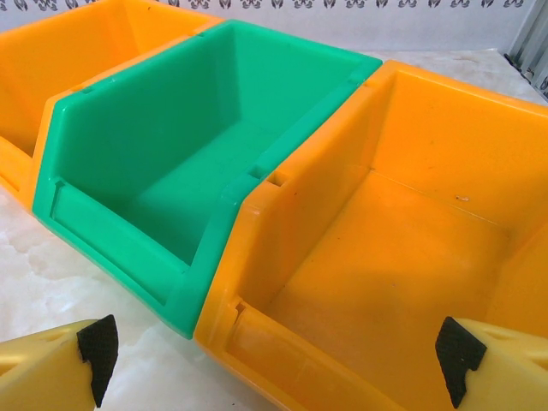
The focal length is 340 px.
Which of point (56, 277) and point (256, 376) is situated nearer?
point (256, 376)

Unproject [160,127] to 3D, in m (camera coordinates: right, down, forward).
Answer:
(-0.075, -0.054, 0.222)

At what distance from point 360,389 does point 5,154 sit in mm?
234

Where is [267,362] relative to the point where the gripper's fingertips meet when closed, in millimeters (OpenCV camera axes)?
(-3, 23, 34)

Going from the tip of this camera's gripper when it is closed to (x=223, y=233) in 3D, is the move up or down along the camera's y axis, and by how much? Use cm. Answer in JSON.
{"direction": "up", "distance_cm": 2.6}

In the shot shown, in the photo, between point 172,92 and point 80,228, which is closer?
point 80,228

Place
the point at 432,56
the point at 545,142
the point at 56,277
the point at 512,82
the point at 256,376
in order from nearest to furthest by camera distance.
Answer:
the point at 256,376 → the point at 545,142 → the point at 56,277 → the point at 512,82 → the point at 432,56

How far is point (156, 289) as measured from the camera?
149 millimetres

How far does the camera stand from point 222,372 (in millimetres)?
161

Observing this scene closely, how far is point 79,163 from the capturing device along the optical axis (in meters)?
0.18

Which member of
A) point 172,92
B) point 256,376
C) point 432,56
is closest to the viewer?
point 256,376

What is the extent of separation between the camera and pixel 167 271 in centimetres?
14.5

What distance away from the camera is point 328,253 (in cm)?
20.3

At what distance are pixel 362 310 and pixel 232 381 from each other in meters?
0.08

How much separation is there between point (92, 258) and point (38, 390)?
0.11 metres

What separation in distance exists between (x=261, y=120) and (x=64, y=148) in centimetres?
15.0

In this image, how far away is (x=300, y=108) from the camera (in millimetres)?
247

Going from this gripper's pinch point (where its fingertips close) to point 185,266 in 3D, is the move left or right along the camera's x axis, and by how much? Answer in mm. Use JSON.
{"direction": "left", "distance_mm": 39}

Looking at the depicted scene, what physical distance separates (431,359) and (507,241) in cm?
9.7

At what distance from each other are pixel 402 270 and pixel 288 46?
160 mm

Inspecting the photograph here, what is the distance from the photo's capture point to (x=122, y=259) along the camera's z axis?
159 millimetres

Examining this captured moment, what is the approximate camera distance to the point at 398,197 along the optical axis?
23.2 centimetres

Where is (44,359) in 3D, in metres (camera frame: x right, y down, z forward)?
(-0.047, 0.031, 0.068)

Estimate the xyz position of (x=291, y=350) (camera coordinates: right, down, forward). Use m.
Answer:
(0.006, 0.052, 0.124)

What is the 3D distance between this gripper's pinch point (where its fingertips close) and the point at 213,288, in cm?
4.6

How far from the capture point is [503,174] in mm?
193

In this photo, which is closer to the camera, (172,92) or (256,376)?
(256,376)
